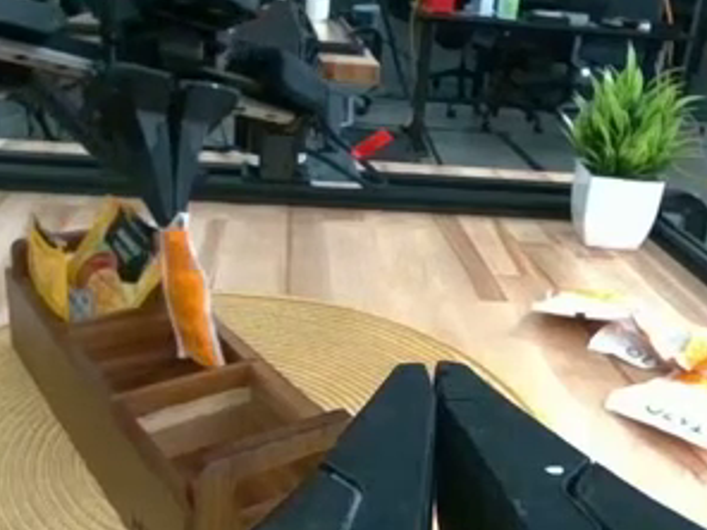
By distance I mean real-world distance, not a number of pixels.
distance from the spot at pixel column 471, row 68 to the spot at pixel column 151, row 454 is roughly 392.9 cm
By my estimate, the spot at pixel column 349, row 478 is 7.1 cm from the camera.
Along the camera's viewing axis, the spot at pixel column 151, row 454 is 28.6 cm out.
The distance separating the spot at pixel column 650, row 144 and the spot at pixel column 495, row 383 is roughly 31.2 cm.
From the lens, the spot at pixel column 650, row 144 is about 64.6 cm away.
